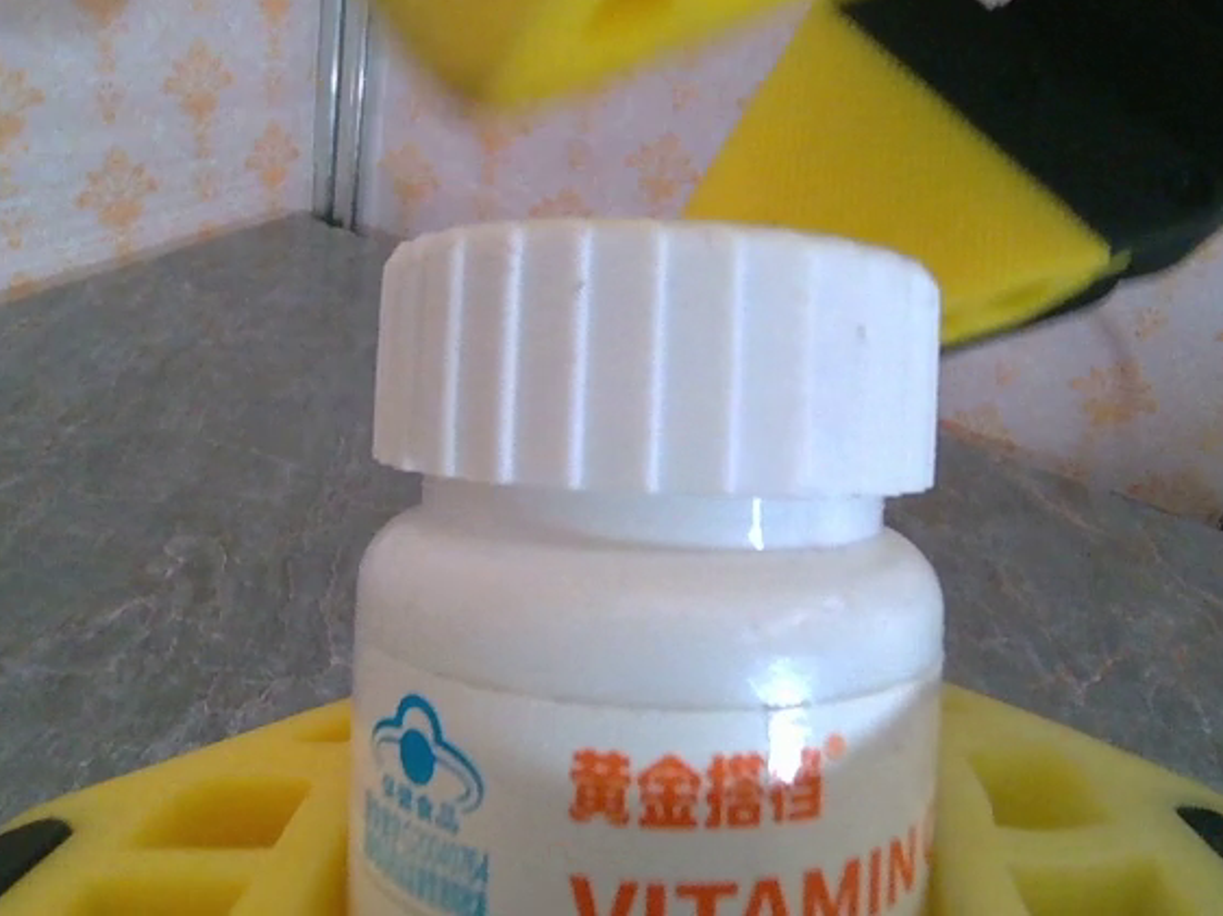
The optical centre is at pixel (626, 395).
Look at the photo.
Q1. Output the position of the small white bottle relative to the camera: x, y, z in inches, axes x right, y down, z forward.
A1. (0.1, 0.6, 2.0)

